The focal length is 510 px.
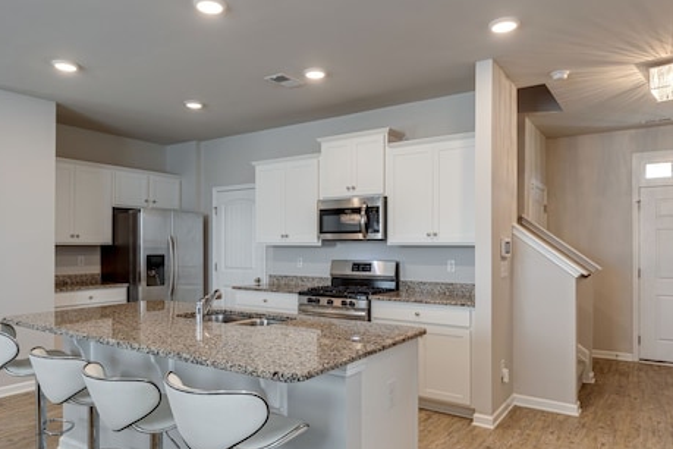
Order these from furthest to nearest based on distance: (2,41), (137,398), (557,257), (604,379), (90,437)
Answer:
1. (604,379)
2. (557,257)
3. (2,41)
4. (90,437)
5. (137,398)

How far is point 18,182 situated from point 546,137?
5661 millimetres

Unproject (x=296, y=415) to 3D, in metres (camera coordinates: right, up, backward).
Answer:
(-0.17, -0.82, -2.13)

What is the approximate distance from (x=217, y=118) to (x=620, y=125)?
4330mm

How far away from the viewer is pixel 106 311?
315 cm

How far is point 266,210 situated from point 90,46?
2.49m

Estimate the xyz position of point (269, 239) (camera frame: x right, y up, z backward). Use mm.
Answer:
(-729, -168, -5400)

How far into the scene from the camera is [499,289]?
12.6ft

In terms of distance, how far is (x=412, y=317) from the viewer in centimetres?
403

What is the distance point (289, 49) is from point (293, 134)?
7.43 ft

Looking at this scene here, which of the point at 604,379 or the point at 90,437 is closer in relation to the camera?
the point at 90,437

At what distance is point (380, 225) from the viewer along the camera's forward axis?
4.54 meters

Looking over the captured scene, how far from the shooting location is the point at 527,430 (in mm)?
3629

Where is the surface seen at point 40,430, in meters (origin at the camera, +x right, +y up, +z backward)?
(-1.71, -1.19, -2.81)

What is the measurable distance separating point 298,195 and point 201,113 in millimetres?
1287

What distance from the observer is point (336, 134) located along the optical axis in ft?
17.5

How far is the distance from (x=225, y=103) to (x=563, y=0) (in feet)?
9.76

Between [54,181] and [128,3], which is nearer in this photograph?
[128,3]

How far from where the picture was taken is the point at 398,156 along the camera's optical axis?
4.47m

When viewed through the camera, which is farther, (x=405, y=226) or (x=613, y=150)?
(x=613, y=150)

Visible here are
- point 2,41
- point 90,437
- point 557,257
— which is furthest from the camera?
point 557,257

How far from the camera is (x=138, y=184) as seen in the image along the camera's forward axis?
587 centimetres

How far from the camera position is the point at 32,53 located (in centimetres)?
340
